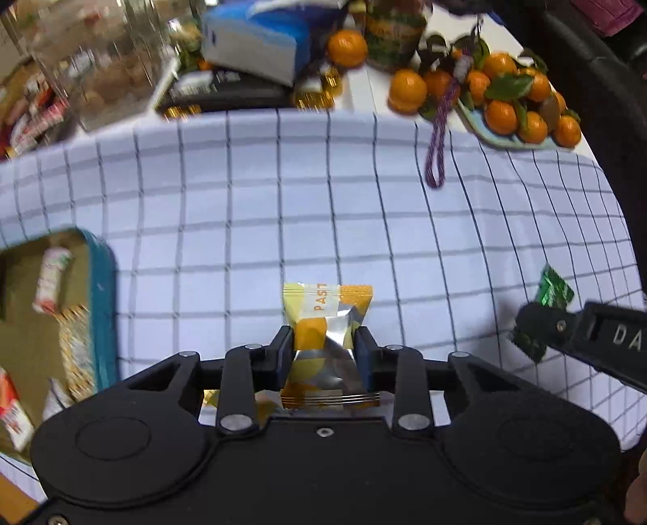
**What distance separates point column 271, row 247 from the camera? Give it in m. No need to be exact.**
0.22 m

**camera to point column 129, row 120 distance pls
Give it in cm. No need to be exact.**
26 cm

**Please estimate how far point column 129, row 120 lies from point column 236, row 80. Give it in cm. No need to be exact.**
13 cm

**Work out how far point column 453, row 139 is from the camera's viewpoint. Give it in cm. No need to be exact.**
26 cm

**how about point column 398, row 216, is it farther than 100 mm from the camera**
yes

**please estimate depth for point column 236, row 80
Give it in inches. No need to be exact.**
10 in

